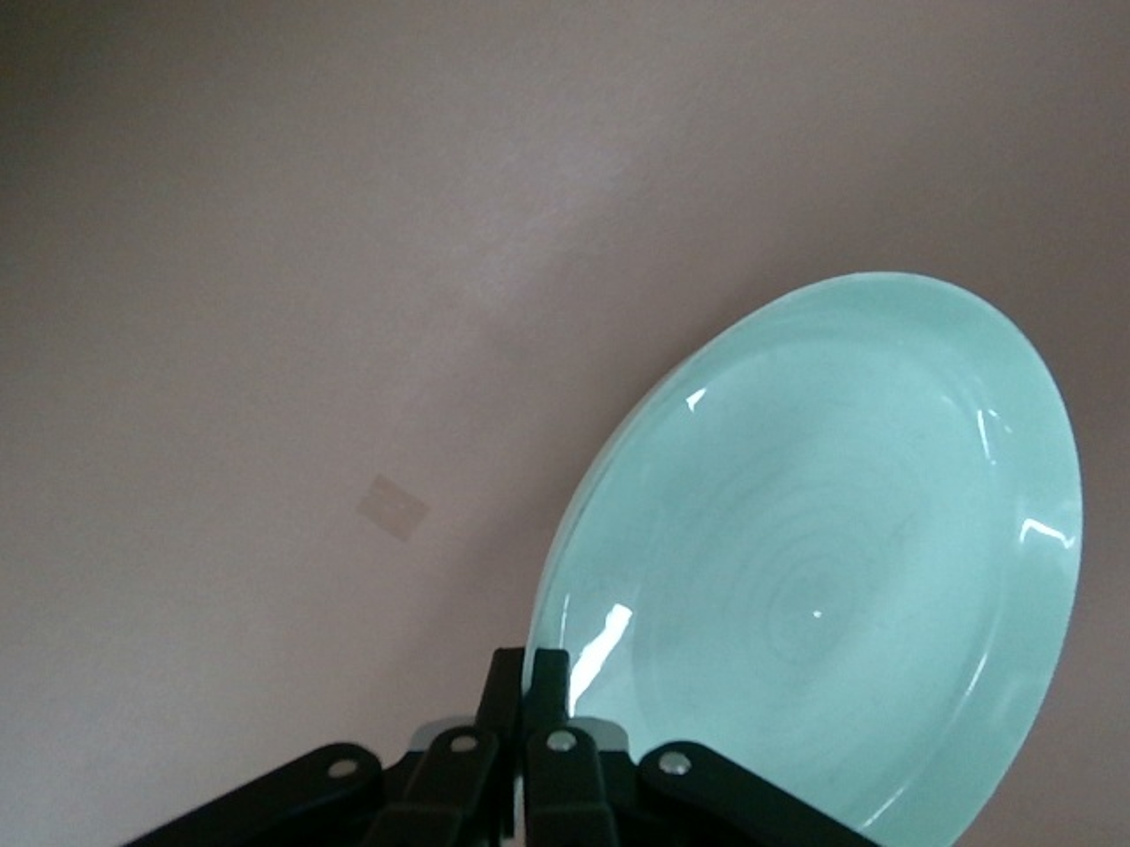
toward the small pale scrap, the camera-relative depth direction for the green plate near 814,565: farther
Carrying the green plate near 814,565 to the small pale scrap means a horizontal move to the left in the frame.
